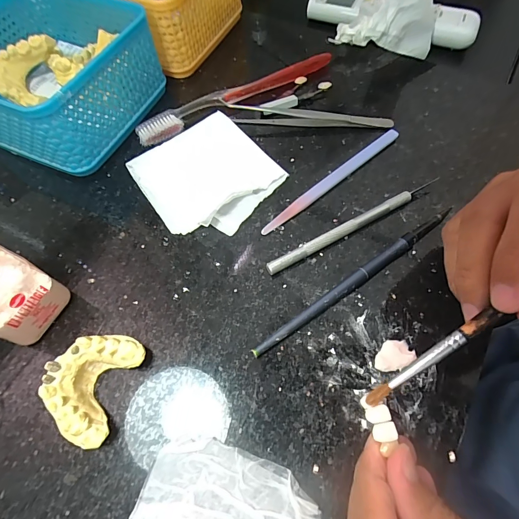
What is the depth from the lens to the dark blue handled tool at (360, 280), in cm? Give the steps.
Edges: (253, 356), (449, 210)
Real size across the line of sight ≈ 15.5 cm
Size in pixels = sqrt((449 - 253)^2 + (356 - 210)^2) = 244 px
Focal length ≈ 330 px
Distance from the camera = focal length * real size / size in pixels = 330 * 15.5 / 244 = 21.0 cm
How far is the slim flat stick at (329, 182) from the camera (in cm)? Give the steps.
Edges: (261, 233), (396, 131)
Real size across the line of sight ≈ 12.8 cm
Size in pixels = sqrt((396 - 261)^2 + (233 - 131)^2) = 169 px
Distance from the camera = focal length * real size / size in pixels = 330 * 12.8 / 169 = 25.0 cm
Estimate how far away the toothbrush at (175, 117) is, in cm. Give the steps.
Edges: (139, 140), (327, 52)
Real size across the line of sight ≈ 18.1 cm
Size in pixels = sqrt((327 - 139)^2 + (140 - 52)^2) = 208 px
Distance from the camera = focal length * real size / size in pixels = 330 * 18.1 / 208 = 28.7 cm
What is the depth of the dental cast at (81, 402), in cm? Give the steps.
Edges: (126, 335), (74, 445)
Real size across the line of sight ≈ 6.6 cm
Size in pixels = sqrt((126 - 74)^2 + (445 - 335)^2) = 122 px
Distance from the camera = focal length * real size / size in pixels = 330 * 6.6 / 122 = 17.9 cm
